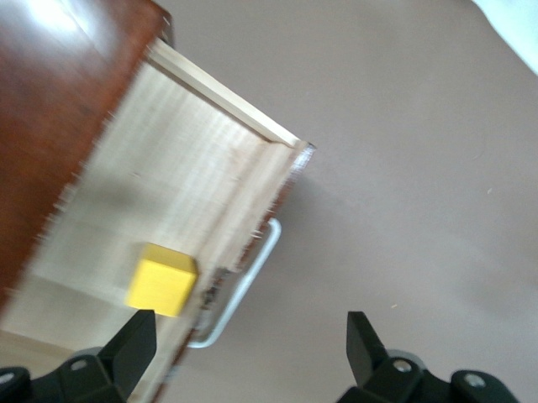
fingertip-to-yellow block near (165, 277) distance: 17 cm.
